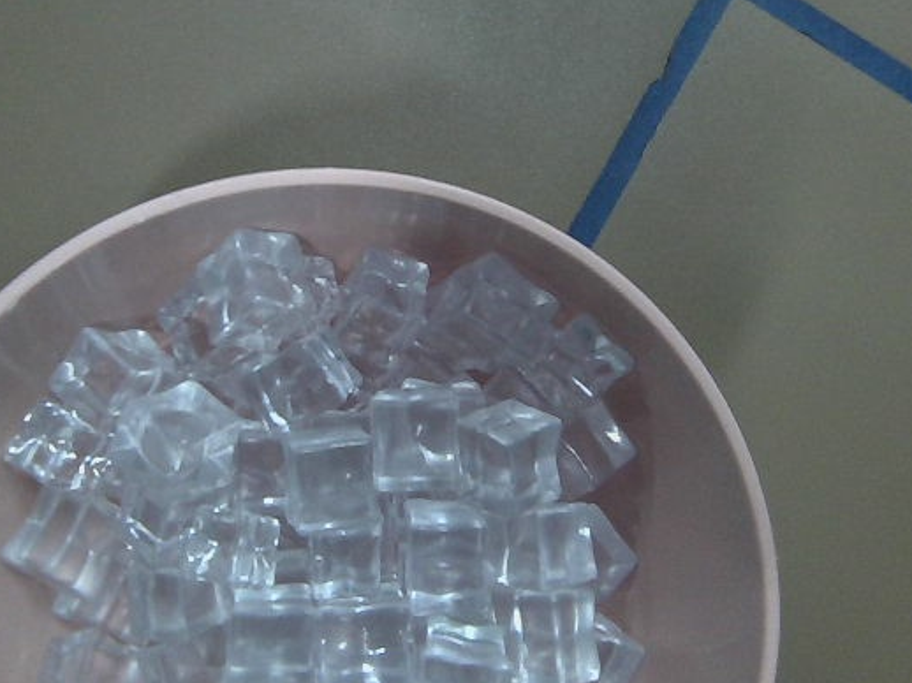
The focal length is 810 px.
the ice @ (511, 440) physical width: 24 millimetres.
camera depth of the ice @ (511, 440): 206 millimetres.
